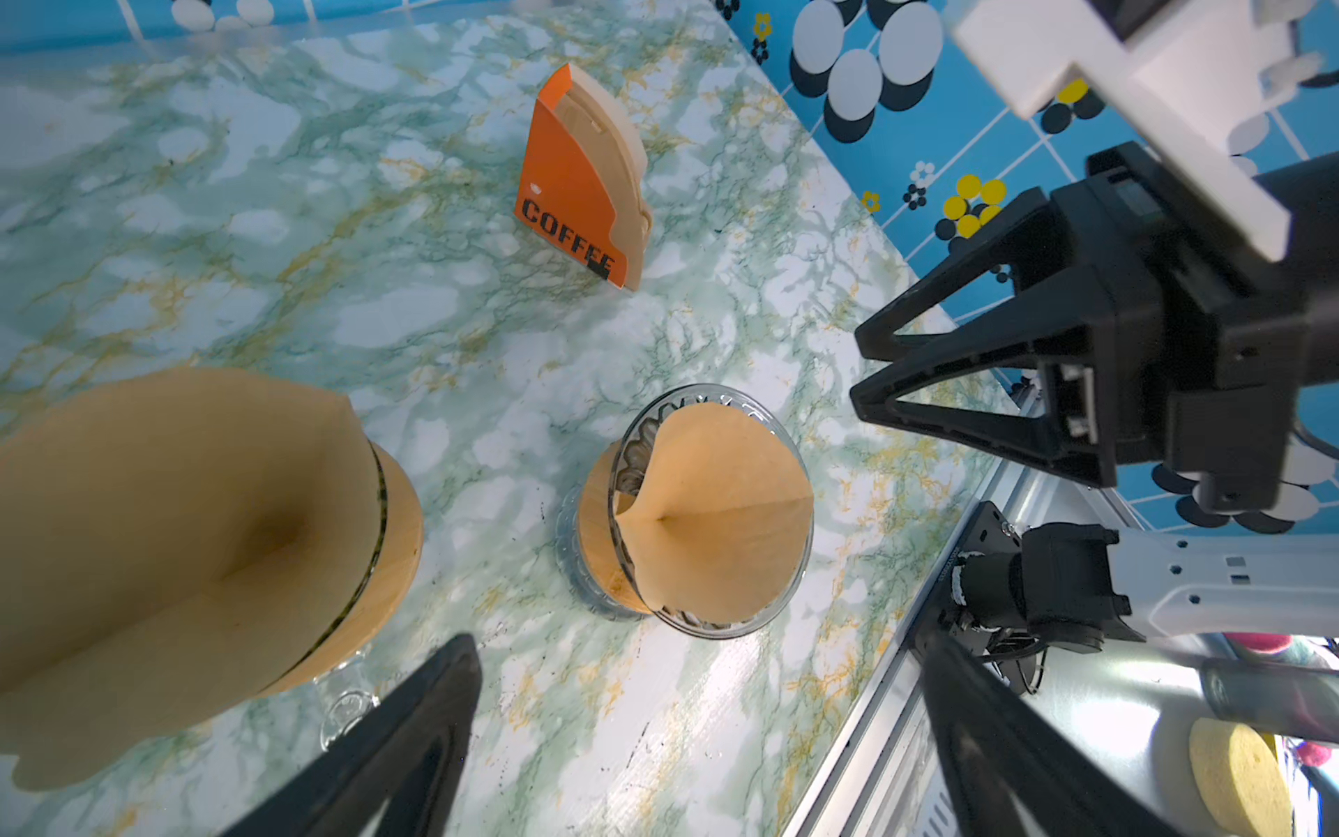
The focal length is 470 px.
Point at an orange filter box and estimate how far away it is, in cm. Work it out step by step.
Position in the image: (579, 201)
Endpoints: (524, 160), (640, 185)
Apparent size = √((640 - 524)² + (185 - 160)²) = 119 px
Actual size ≈ 9.1 cm
Depth = focal length × actual size / apparent size = 470 × 9.1 / 119 = 35.9 cm
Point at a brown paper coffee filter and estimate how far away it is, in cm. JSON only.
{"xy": [192, 507], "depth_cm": 16.2}
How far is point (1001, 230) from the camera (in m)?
0.161
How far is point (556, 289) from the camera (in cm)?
41.2
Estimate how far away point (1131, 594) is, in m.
0.331
